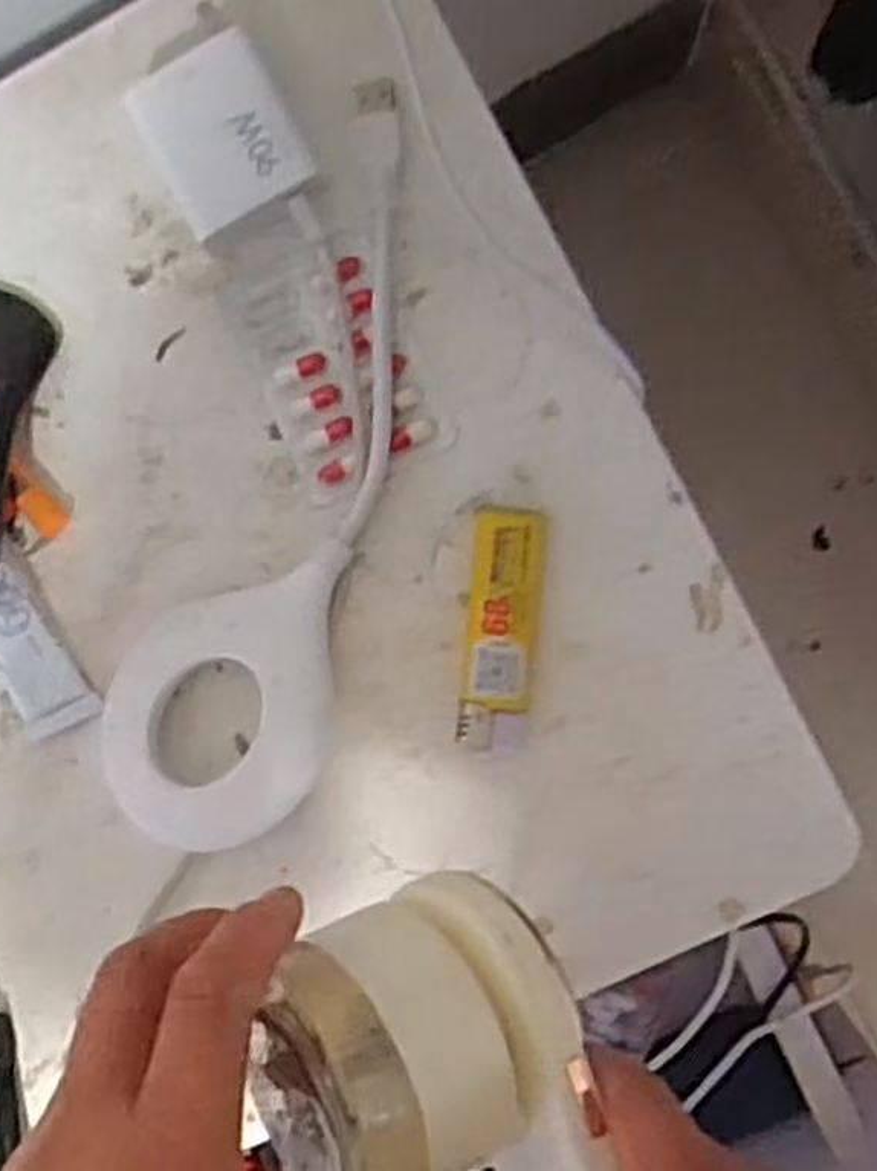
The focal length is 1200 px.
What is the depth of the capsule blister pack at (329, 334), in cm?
41.7
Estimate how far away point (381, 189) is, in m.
0.406
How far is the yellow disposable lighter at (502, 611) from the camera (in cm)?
41.1
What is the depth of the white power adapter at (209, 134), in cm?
40.7
